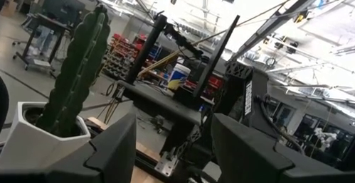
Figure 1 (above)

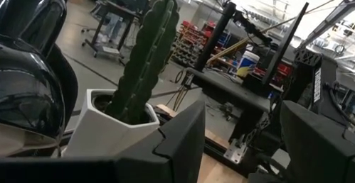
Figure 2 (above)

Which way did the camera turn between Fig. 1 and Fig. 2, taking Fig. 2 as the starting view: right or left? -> Right
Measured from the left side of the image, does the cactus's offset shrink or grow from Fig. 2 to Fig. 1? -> Shrink
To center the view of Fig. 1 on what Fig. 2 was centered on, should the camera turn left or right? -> Left
